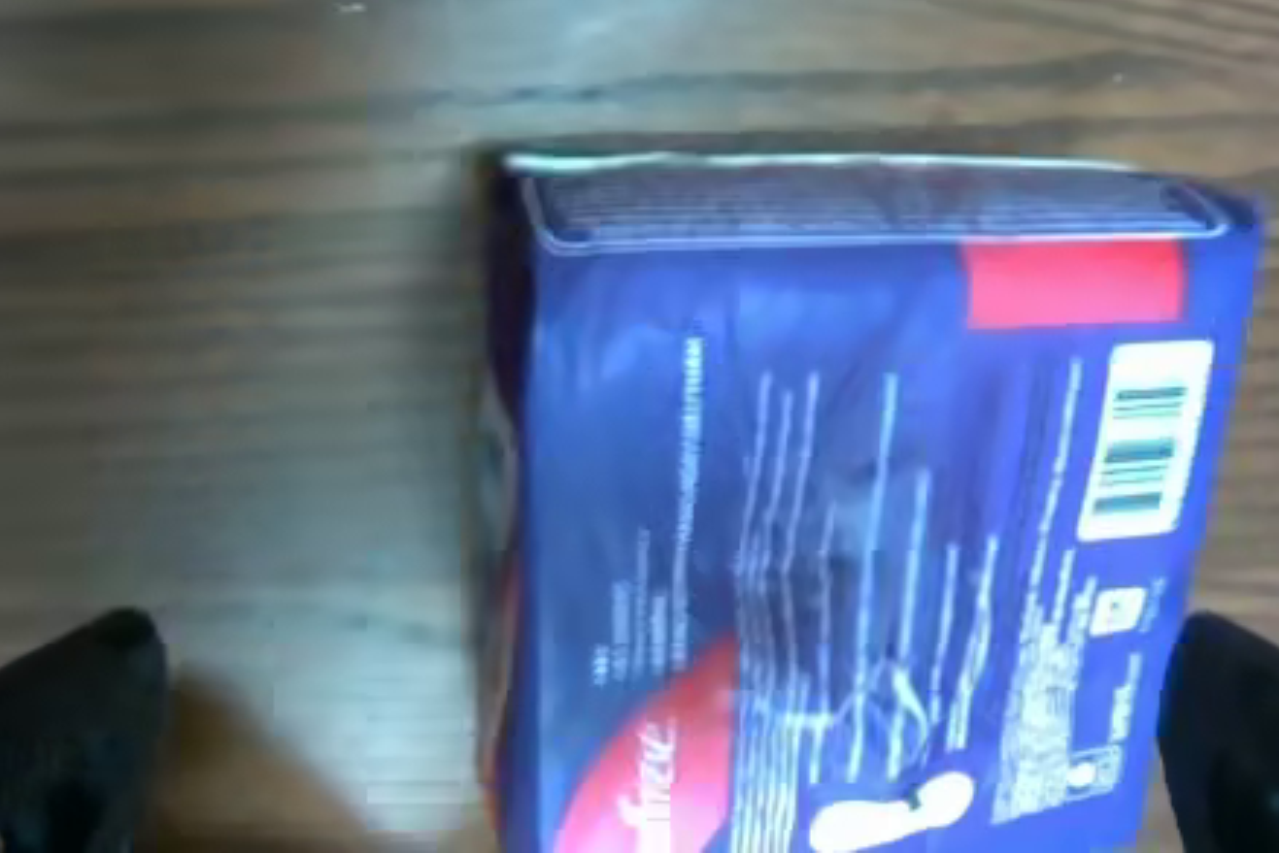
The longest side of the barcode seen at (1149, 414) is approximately 3.2 cm.
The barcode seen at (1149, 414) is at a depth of 14.9 cm.
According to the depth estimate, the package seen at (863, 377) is 13.6 cm from the camera.
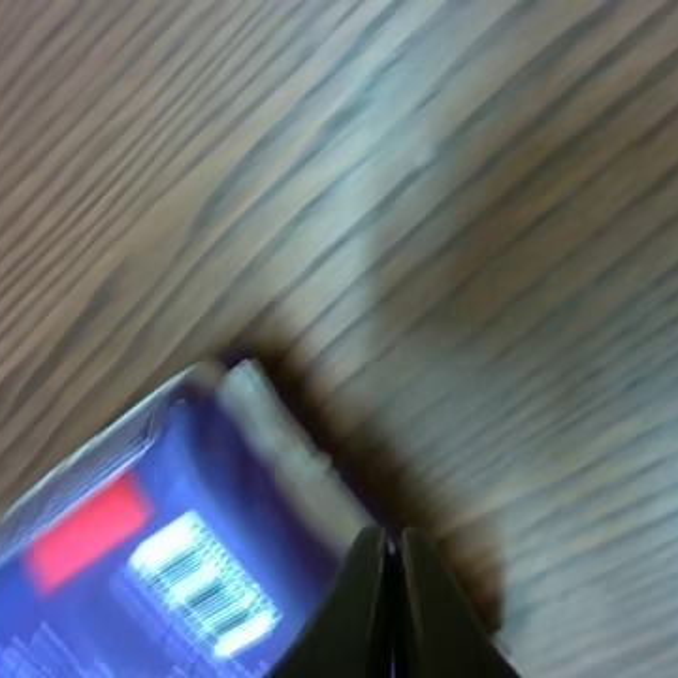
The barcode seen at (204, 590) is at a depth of 13.6 cm.
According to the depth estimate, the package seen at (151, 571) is 13.7 cm from the camera.
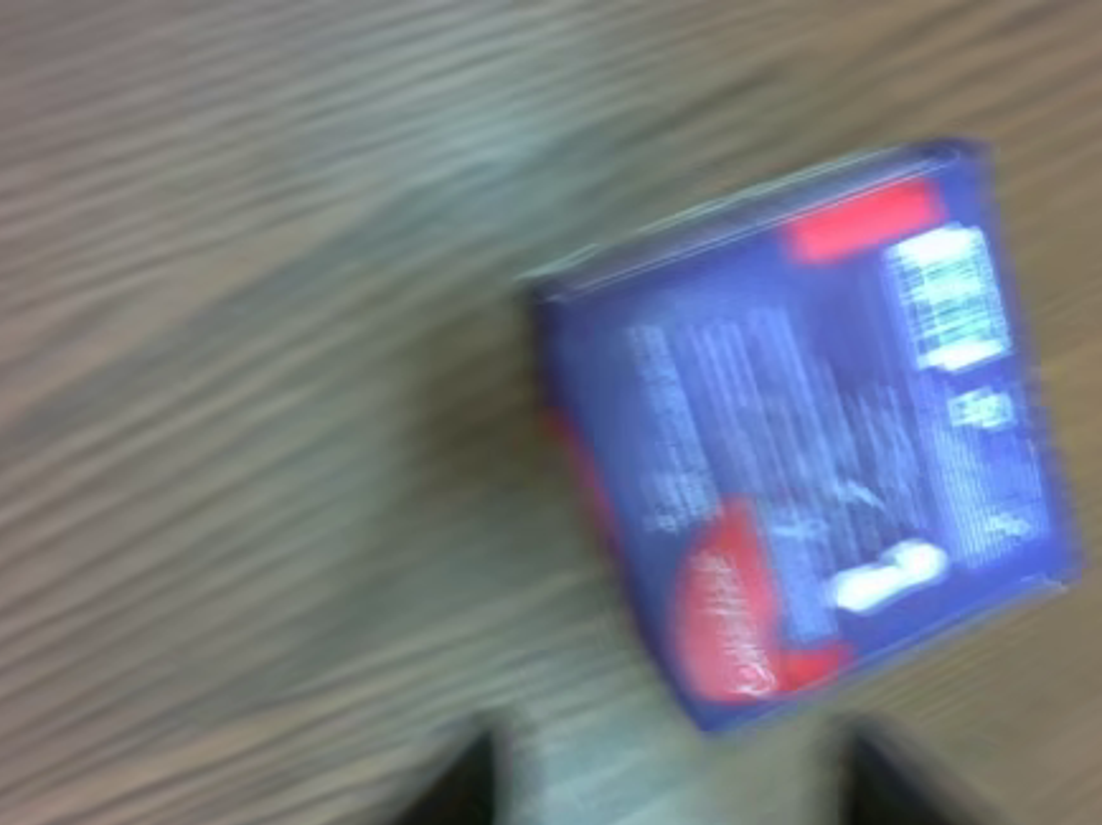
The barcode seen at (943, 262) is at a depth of 19.2 cm.
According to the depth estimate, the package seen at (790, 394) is 18.6 cm from the camera.
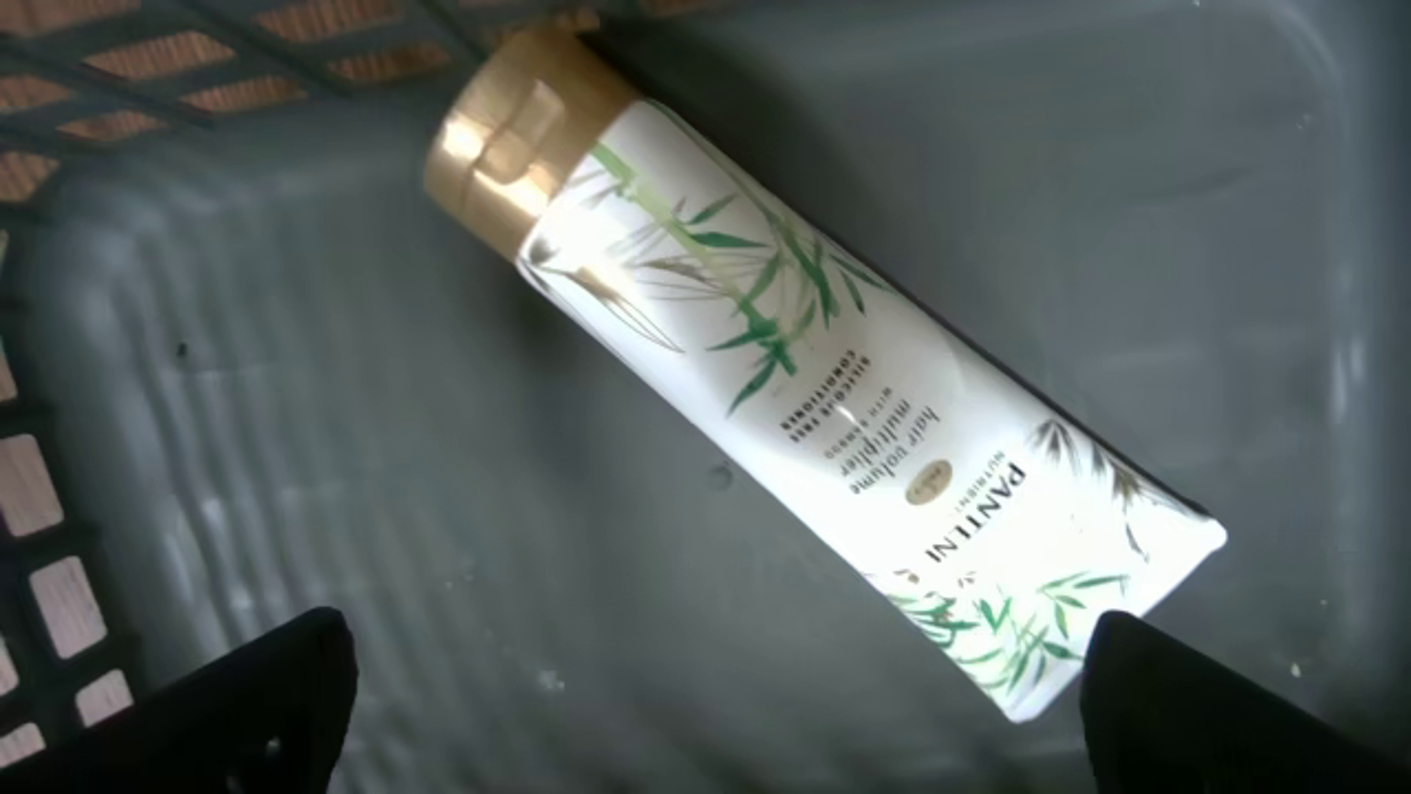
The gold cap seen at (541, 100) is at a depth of 14.1 cm.
